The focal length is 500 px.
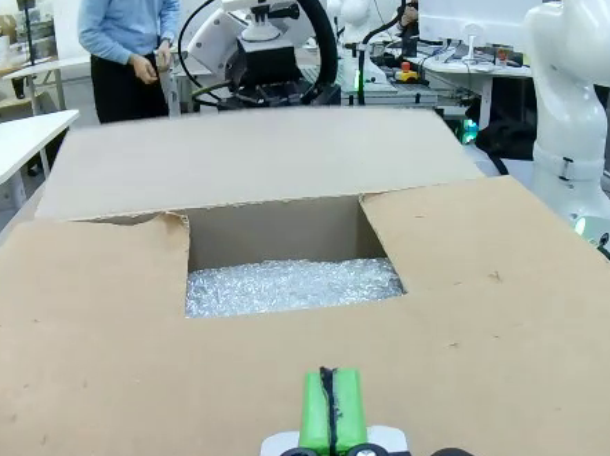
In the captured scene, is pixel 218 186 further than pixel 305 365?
Yes

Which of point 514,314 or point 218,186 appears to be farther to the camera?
point 218,186

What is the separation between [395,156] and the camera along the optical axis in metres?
0.389

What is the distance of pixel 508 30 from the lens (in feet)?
6.471

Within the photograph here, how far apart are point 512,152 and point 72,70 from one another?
9.276 ft

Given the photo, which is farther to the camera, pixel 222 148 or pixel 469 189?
pixel 222 148

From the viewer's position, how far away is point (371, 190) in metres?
0.350

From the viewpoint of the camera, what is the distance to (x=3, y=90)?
3.553m

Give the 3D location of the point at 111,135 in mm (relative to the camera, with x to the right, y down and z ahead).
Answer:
(-163, -80, 395)

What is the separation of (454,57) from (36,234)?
89.16 inches

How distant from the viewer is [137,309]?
0.718ft

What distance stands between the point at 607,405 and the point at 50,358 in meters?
0.222

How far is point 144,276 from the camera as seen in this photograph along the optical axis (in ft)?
0.805

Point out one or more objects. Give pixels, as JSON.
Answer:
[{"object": "bubble wrap", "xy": [293, 285]}]

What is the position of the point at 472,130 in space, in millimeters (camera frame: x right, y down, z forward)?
(878, -521, 2493)

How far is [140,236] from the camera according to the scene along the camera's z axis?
28.7cm

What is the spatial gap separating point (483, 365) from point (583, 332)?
5.5 cm

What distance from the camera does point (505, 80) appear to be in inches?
87.65
